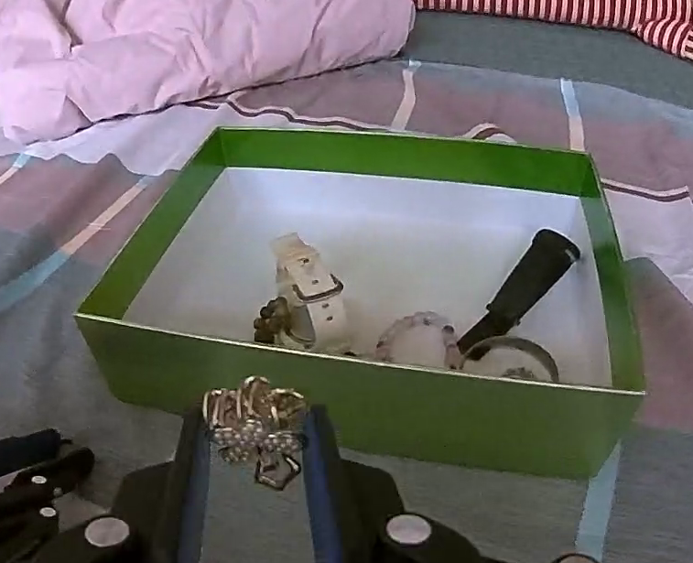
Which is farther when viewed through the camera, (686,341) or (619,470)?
(686,341)

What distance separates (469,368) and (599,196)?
0.135 metres

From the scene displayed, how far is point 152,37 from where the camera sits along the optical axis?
577 millimetres

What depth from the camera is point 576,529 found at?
9.43 inches

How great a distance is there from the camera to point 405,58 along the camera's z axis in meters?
0.704

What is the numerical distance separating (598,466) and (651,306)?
5.18 inches

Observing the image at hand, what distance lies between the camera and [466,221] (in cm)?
40.0

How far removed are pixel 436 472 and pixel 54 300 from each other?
28.9cm

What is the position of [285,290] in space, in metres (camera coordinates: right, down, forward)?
(-0.035, 0.005, 0.325)

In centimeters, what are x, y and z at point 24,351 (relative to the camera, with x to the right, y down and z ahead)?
(-21.6, 4.8, 33.4)

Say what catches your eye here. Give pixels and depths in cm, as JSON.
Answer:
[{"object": "green box", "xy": [360, 417], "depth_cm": 26.1}, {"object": "white watch", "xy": [315, 293], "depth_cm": 29.2}, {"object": "rhinestone brooch", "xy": [255, 422], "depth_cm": 12.6}]

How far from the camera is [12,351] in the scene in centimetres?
33.4

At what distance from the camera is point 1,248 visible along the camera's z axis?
0.427 m

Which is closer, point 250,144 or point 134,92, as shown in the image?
point 250,144

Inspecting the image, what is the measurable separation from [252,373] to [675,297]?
0.883 ft

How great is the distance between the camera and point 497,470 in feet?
0.876

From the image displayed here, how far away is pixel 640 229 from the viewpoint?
1.349 ft

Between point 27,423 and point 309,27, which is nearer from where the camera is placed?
point 27,423
